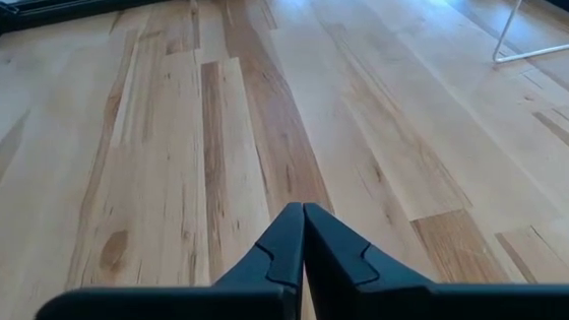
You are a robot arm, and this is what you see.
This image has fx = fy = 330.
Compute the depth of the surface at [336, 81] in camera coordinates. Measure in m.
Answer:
roughly 0.326 meters
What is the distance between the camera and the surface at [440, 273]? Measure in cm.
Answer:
roughly 19.1 centimeters
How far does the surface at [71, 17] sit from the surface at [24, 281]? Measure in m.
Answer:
roughly 0.456 meters
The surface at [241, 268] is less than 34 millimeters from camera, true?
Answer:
no
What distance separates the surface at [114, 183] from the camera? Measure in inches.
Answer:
roughly 10.3 inches
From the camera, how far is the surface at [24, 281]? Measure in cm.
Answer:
roughly 21.0 centimeters
